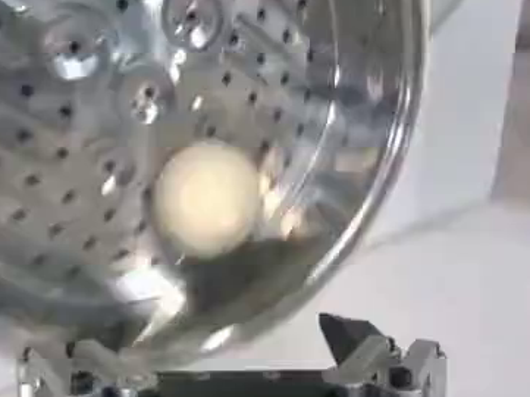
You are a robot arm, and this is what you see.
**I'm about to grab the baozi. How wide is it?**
74 millimetres wide.

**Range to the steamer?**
It's 268 millimetres away.

